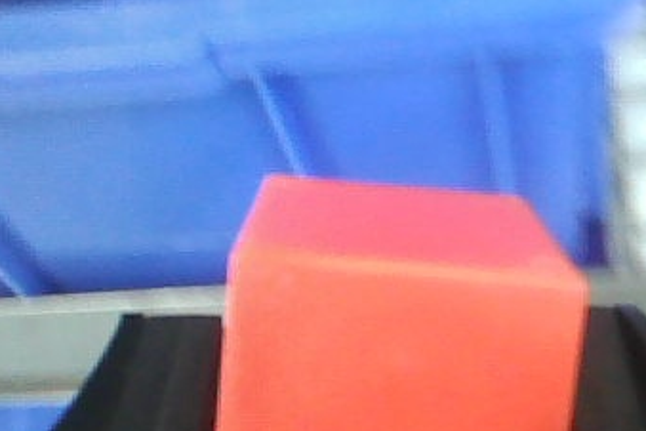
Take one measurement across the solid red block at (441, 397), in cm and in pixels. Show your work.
True span ≈ 3.3 cm
Endpoints: (219, 379), (575, 408)
Span in pixels = √((575 − 219)² + (408 − 379)²) = 357 px
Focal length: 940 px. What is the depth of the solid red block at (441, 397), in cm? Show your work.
Depth = focal length × true span ÷ span in pixels = 940 × 3.3 ÷ 357 = 8.7 cm
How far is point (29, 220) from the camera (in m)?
0.370
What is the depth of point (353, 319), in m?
0.086
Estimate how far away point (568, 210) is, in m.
0.341
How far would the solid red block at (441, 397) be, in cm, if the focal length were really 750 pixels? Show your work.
Depth = focal length × true span ÷ span in pixels = 750 × 3.3 ÷ 357 = 6.9 cm
